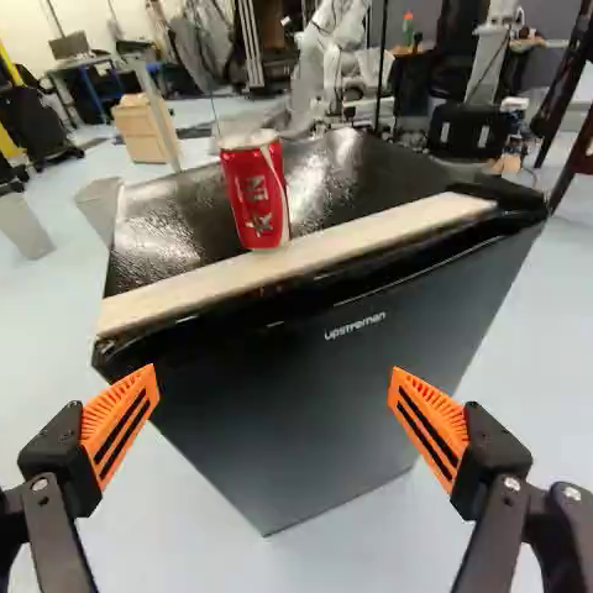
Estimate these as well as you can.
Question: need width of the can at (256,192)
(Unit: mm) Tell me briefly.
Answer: Side to side, the width of the can at (256,192) is about 55 millimeters.

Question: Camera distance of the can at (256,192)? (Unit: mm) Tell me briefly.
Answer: Along the camera's viewing axis, the can at (256,192) is 269 millimeters out.

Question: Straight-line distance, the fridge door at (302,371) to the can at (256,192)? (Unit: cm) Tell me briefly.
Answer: The fridge door at (302,371) and the can at (256,192) are 19.4 centimeters apart.

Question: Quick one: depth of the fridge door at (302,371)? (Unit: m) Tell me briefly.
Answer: The z-distance from the camera to the fridge door at (302,371) is 0.334 meters.

